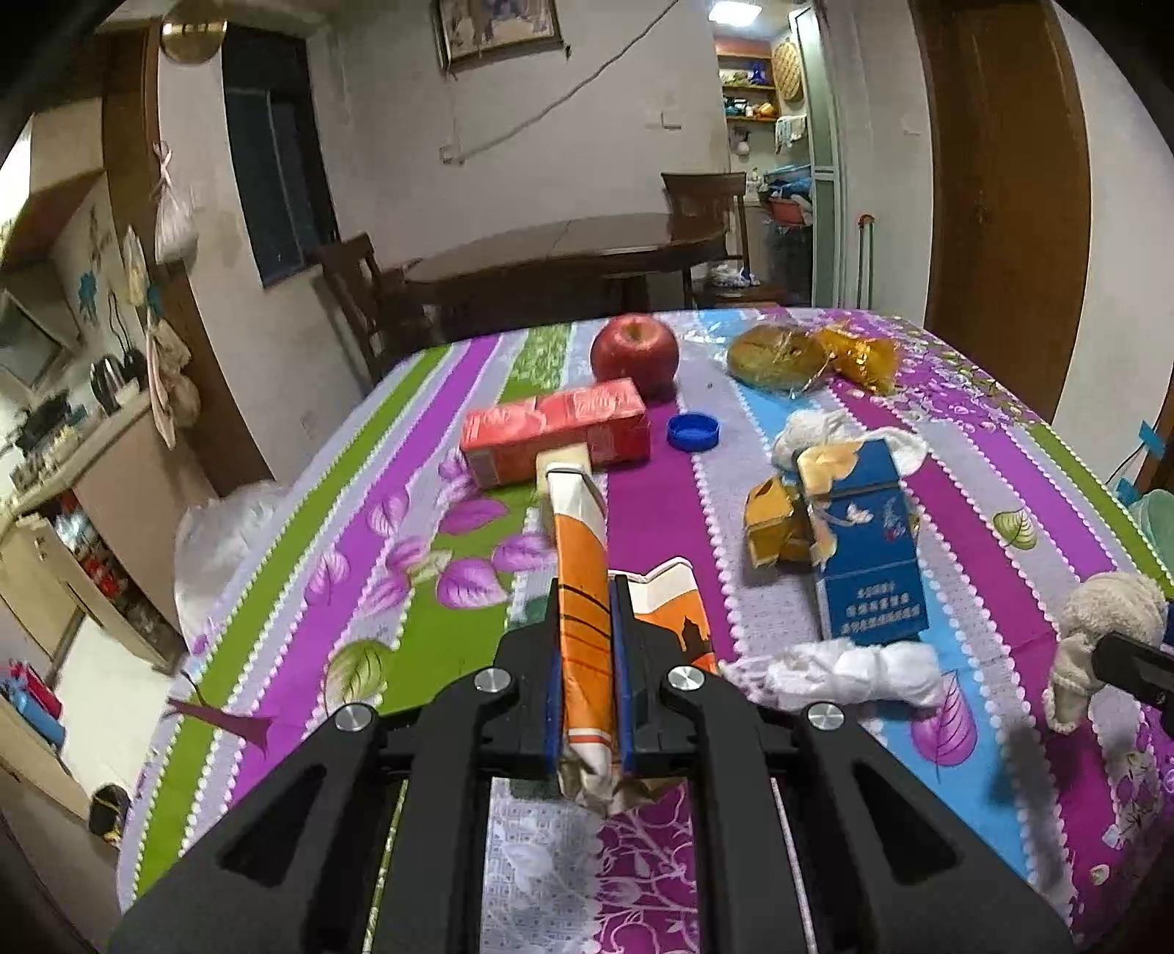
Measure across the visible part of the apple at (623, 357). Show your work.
Real span ≈ 7.9 cm
Endpoints: (590, 355), (678, 362)
Span in the image = √((678 - 590)² + (362 - 355)²) = 88 px
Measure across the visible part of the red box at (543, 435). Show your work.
Real span ≈ 13.1 cm
Endpoints: (461, 451), (645, 417)
Span in the image = √((645 - 461)² + (451 - 417)²) = 187 px
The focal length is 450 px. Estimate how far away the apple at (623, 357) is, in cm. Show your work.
Depth = focal length × real span / span in the image = 450 × 7.9 / 88 = 40.4 cm
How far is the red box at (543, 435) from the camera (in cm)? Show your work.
Depth = focal length × real span / span in the image = 450 × 13.1 / 187 = 31.5 cm
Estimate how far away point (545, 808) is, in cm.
14.8
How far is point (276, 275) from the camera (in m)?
1.33
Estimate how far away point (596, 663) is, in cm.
9.3
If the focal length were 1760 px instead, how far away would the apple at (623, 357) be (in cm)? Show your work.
Depth = focal length × real span / span in the image = 1760 × 7.9 / 88 = 158.0 cm
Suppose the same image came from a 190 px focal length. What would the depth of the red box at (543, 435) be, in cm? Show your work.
Depth = focal length × real span / span in the image = 190 × 13.1 / 187 = 13.3 cm
